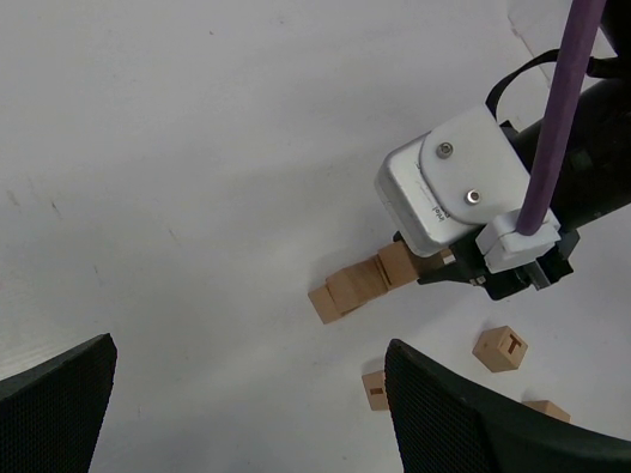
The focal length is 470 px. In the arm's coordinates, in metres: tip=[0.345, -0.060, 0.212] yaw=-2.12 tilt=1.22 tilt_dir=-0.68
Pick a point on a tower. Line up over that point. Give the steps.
Tower: at (353, 289)
Where the gripper would land: (161, 398)
Offset right in the image ≈ 0.125 m
Offset up in the image ≈ 0.079 m
Image right, in the arm's axes = (cos(yaw), sin(yaw)) = (cos(-2.12), sin(-2.12)) = (-0.522, -0.853)
Image up, in the arm's axes = (-sin(yaw), cos(yaw)) = (0.853, -0.522)
Move = offset right × image right + offset up × image up = 0.125 × (-0.522, -0.853) + 0.079 × (0.853, -0.522) = (0.002, -0.148) m
Goal = tip + move = (0.345, -0.060) + (0.002, -0.148) = (0.347, -0.208) m
Length of the move = √(0.002² + (-0.148)²) = 0.148 m
Lined up already (within 0.02 m)? 0.148 ≥ 0.02, so no
